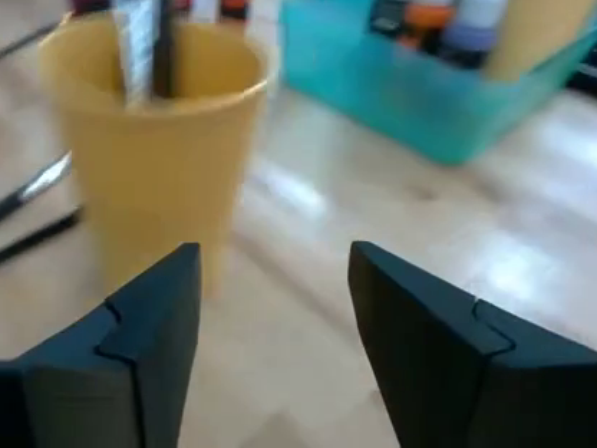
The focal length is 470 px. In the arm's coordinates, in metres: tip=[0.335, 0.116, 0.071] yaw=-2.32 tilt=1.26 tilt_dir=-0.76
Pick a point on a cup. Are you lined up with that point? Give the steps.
Cup: at (162, 151)
Going straight down, the gripper lands at: (259, 435)
Offset right in the image: about -0.037 m
Offset up in the image: about 0.052 m
Image right, in the arm's axes = (cos(yaw), sin(yaw)) = (cos(-2.32), sin(-2.32)) = (-0.681, -0.732)
Image up, in the arm's axes = (-sin(yaw), cos(yaw)) = (0.732, -0.681)
Move = offset right * image right + offset up * image up = -0.037 * (-0.681, -0.732) + 0.052 * (0.732, -0.681) = (0.063, -0.008) m
Target = tip + move = (0.335, 0.116) + (0.063, -0.008) = (0.398, 0.108) m
Distance to move = sqrt(0.063^2 + (-0.008)^2) = 0.064 m
Lined up (within 0.02 m)? 0.064 >= 0.02, so no
